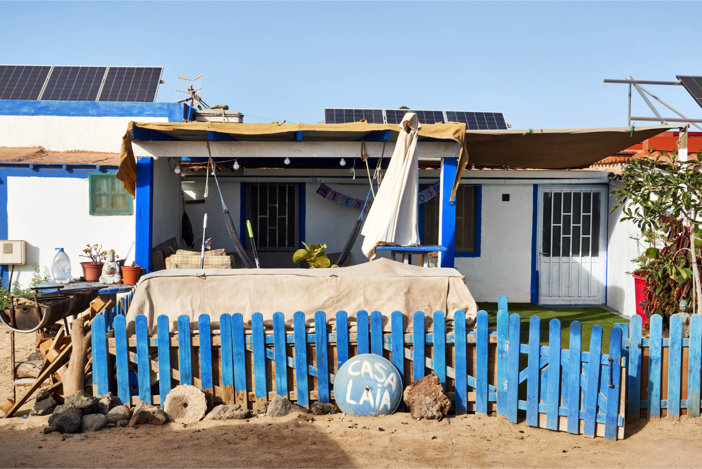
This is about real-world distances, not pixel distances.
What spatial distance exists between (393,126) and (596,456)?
12.5 ft

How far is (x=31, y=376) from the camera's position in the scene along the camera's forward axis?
17.3 ft

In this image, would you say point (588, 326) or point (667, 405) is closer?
point (667, 405)

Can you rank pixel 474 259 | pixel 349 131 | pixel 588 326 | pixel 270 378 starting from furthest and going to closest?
pixel 474 259
pixel 588 326
pixel 349 131
pixel 270 378

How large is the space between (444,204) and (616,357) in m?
3.15

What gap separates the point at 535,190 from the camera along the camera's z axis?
9.49 m

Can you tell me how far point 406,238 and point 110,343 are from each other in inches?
123

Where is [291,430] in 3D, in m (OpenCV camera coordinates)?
(-0.45, 1.48, 4.19)

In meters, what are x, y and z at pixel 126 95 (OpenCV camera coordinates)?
(-3.89, -2.41, 9.55)

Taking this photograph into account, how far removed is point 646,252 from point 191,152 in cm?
543

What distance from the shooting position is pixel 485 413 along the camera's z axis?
4.51 metres

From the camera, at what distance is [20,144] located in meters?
9.07

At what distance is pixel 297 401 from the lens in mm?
4586

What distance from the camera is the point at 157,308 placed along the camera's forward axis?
472 centimetres

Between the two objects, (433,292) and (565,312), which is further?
(565,312)

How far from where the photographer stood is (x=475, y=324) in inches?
187

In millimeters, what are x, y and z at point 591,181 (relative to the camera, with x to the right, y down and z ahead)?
(4067, -903, 9344)

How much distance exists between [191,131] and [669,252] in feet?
17.8

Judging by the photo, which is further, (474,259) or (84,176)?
(474,259)

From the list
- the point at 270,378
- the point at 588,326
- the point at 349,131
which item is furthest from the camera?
the point at 588,326

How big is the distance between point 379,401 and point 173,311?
1896 millimetres

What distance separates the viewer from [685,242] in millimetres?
5895

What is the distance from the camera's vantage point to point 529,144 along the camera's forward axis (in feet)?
24.2
